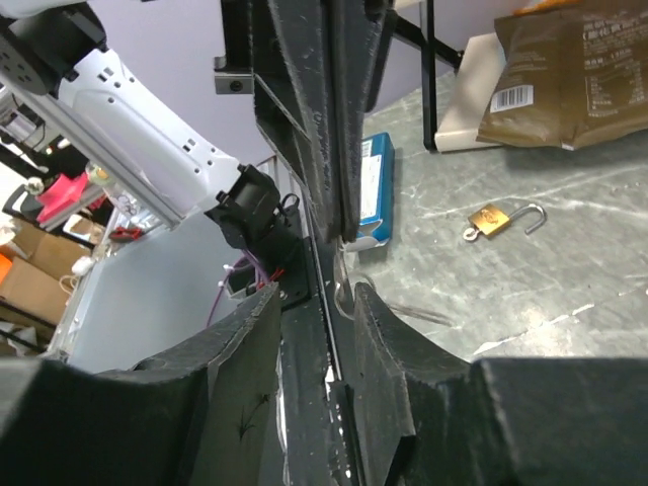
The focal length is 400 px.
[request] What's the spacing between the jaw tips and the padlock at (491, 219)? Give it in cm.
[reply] 35.4 cm.
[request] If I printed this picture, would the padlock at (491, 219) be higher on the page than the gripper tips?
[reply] Yes.
